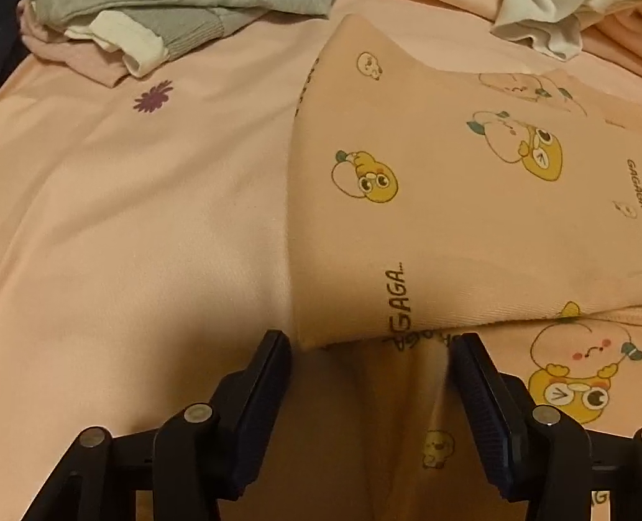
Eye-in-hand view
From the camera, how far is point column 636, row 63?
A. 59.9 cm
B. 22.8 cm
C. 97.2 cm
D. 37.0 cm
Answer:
B
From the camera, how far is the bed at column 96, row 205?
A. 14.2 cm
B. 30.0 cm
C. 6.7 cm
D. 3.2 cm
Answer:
A
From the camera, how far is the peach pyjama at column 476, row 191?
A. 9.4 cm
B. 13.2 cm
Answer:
B
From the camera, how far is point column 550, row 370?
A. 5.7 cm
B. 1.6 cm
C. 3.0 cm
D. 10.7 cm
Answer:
D
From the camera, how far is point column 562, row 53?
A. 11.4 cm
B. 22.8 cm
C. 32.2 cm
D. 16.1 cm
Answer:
B
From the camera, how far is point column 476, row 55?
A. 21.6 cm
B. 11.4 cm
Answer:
A
